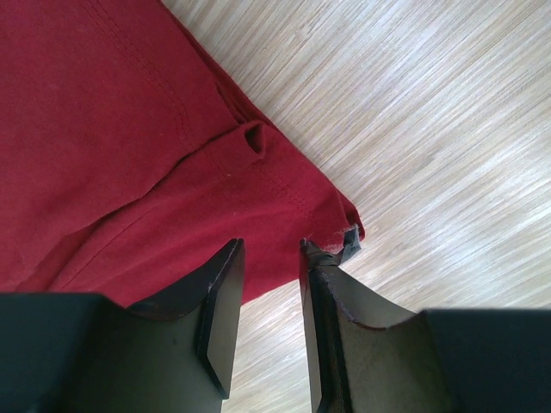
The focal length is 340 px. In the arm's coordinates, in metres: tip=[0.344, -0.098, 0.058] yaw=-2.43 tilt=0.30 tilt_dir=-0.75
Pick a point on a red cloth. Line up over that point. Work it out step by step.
Red cloth: pixel (140, 159)
Where the gripper would land: (273, 202)
Offset right in the image ≈ -0.065 m
Offset up in the image ≈ 0.026 m
Image right, in the arm's axes = (cos(yaw), sin(yaw)) = (cos(-2.43), sin(-2.43)) = (-0.757, -0.653)
Image up, in the arm's axes = (-sin(yaw), cos(yaw)) = (0.653, -0.757)
Move = offset right * image right + offset up * image up = -0.065 * (-0.757, -0.653) + 0.026 * (0.653, -0.757) = (0.066, 0.023) m
Goal = tip + move = (0.344, -0.098) + (0.066, 0.023) = (0.410, -0.075) m
Length of the move = sqrt(0.066^2 + 0.023^2) = 0.070 m
Lined up before the move (within 0.02 m)? 0.070 >= 0.02, so no
